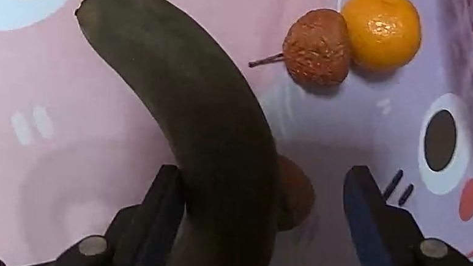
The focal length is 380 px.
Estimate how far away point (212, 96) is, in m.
0.100
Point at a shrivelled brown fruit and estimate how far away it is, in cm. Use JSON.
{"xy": [315, 45], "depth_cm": 14.6}
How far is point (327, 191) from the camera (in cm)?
17.6
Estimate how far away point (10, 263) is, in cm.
10.8
